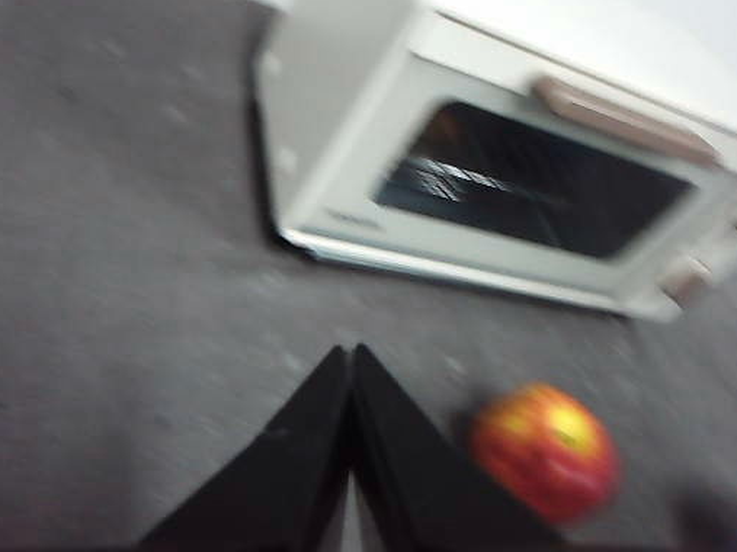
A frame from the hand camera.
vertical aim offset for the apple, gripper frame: down 17.5 cm
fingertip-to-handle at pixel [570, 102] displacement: right 11.2 cm, then up 0.1 cm, then forward 23.4 cm
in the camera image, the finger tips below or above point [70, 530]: above
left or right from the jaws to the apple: right
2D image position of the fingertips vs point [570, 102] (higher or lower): lower
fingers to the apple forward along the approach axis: 18.5 cm
